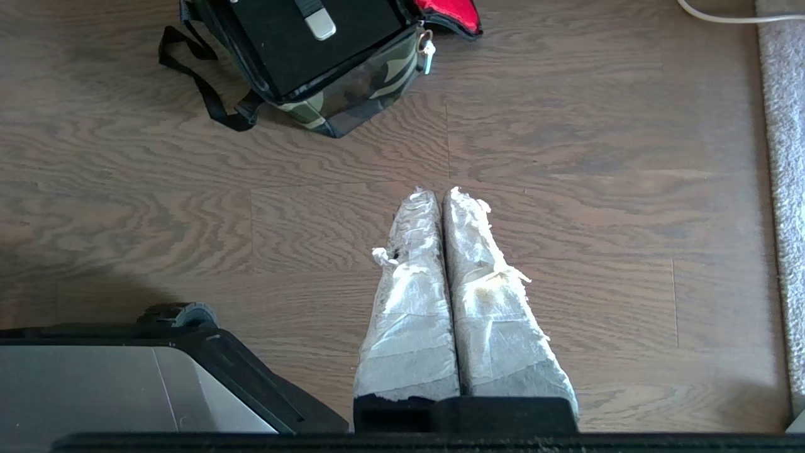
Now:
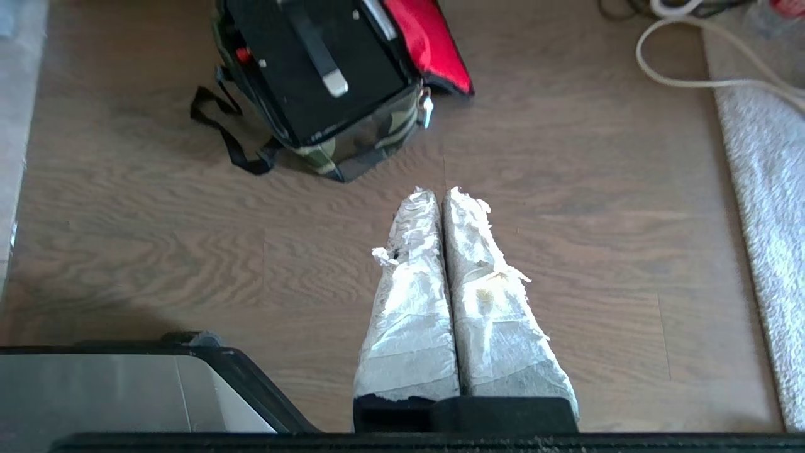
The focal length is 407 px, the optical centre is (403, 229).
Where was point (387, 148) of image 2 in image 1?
[382, 98]
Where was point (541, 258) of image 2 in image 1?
[551, 222]
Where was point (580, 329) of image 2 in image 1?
[588, 296]
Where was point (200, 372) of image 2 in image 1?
[182, 365]
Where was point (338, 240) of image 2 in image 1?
[331, 201]
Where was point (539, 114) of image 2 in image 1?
[555, 58]
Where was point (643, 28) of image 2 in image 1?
out of view
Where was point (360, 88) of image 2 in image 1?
[349, 28]
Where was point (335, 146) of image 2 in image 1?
[323, 100]
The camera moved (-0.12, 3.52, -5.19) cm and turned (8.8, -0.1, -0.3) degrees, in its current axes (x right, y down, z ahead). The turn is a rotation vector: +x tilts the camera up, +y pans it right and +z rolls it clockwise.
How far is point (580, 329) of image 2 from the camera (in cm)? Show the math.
Match in image 1: (588, 296)
Lens distortion: small
Without the rotation = (588, 296) rotated by (-8.8, 0.1, 0.3) degrees = (595, 364)
Disparity in y = 364 - 329 = 35 px
Pixels from centre = 364 - 229 = 135 px
Depth = (focal length * move down - pixels from centre * move ahead) / disparity = (407 * 3.52 - 135 * (-5.19)) / 35 = (1432.64 - (-700.65)) / 35 = 2133.29 / 35 = 61.0 cm
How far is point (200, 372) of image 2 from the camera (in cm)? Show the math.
Match in image 1: (182, 365)
Lens distortion: small
Without the rotation = (182, 365) rotated by (-8.8, 0.1, 0.3) degrees = (167, 437)
Disparity in y = 437 - 372 = 65 px
Pixels from centre = 437 - 229 = 208 px
Depth = (focal length * move down - pixels from centre * move ahead) / disparity = (407 * 3.52 - 208 * (-5.19)) / 65 = (1432.64 - (-1079.52)) / 65 = 2512.16 / 65 = 38.6 cm
